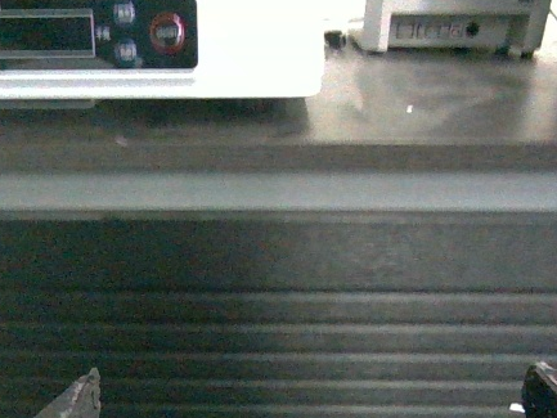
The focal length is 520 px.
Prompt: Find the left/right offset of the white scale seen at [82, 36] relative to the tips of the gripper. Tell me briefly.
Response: Estimate: 0.104 meters left.

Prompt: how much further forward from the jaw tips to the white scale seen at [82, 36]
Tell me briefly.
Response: The white scale seen at [82, 36]: 0.216 meters.

